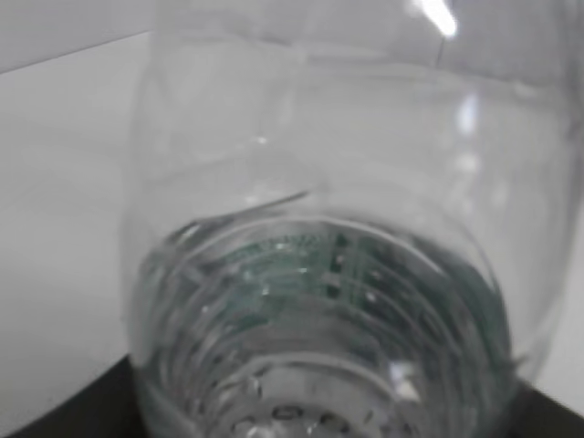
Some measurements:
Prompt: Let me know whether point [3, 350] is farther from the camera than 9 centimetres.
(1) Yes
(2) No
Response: 1

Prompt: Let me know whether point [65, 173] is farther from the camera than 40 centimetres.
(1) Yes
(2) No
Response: 2

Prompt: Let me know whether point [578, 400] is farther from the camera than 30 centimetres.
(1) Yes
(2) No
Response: 2

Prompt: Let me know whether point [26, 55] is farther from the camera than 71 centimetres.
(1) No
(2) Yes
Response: 1

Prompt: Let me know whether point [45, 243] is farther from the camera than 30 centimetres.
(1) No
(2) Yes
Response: 1

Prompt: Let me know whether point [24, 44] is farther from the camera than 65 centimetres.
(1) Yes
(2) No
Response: 2

